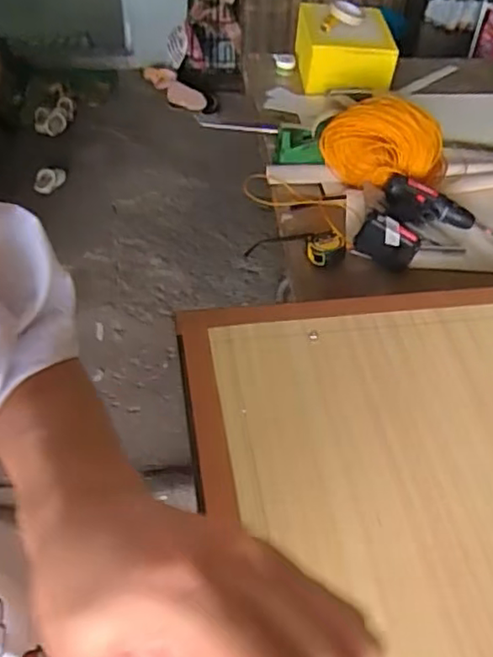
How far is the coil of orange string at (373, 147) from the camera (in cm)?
121.2
